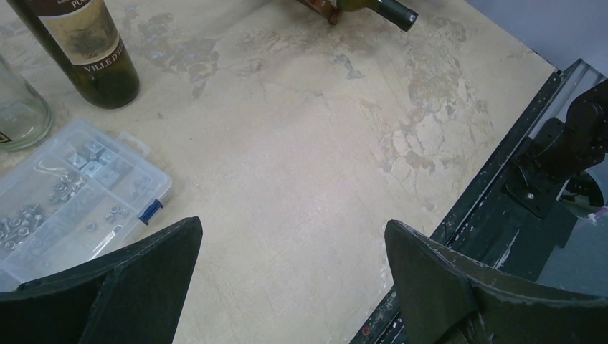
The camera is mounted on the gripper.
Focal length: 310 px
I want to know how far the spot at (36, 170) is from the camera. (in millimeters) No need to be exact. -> The depth is 329 mm.
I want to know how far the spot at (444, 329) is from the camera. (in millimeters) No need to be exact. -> The depth is 84 mm.
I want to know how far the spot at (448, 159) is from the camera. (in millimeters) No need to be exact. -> The depth is 471 mm.
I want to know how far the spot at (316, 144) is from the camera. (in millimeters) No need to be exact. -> The depth is 440 mm.
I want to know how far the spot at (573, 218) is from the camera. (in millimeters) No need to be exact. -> The depth is 455 mm.
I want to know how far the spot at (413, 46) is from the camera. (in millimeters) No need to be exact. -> The depth is 560 mm.
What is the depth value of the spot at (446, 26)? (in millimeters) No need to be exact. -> Depth: 600 mm.
